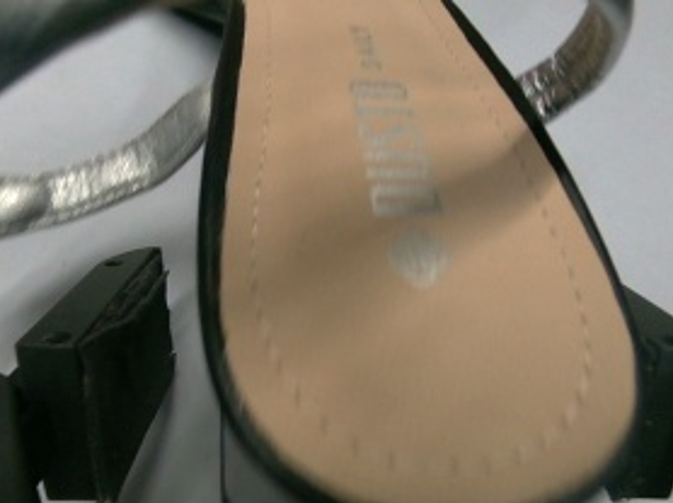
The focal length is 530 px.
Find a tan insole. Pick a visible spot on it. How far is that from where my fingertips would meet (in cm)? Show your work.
Where the fingertips would meet: pixel (354, 299), depth ≈ 11.2 cm
Tan insole: pixel (429, 356), depth ≈ 5.8 cm
Ahead = object depth - fingertip depth = 5.8 - 11.2 = -5.4 cm
Right of the fingertips ≈ 0.4 cm
Down from the fingertips ≈ 0.5 cm
Straight-line distance = √(ahead² + right² + down²) = √((-5.4)² + 0.4² + 0.5²) = 5.4 cm
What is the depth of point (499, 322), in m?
0.061
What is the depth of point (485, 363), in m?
0.058
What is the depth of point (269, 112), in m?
0.073
